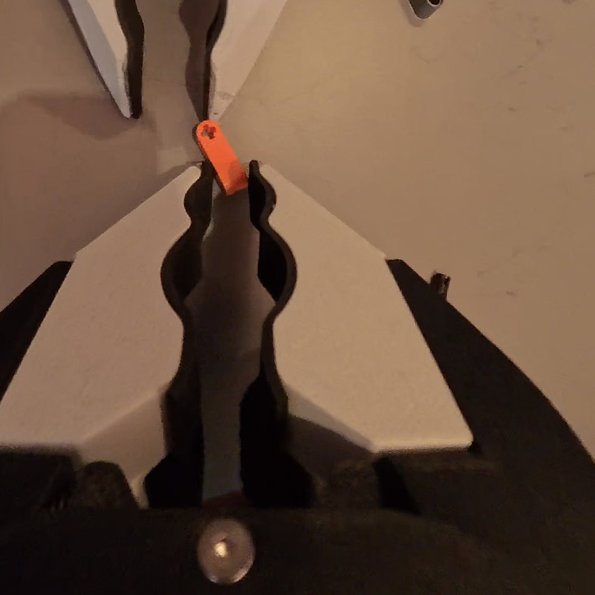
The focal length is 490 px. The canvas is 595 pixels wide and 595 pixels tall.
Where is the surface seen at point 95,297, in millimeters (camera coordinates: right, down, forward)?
(-36, -1, 83)

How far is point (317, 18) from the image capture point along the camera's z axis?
0.527 feet

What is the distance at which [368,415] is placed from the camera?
0.073 metres

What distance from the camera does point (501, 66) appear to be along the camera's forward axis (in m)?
0.186

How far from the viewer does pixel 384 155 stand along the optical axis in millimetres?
171

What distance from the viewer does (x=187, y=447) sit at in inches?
5.95

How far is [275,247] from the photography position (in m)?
0.101

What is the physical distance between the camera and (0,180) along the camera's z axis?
0.129 meters

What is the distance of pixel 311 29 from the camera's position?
160mm

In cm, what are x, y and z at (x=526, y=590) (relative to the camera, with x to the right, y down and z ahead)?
(2.1, 2.7, 5.6)

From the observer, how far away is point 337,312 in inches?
3.41

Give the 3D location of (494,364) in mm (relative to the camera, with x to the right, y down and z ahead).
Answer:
(29, 9, 82)
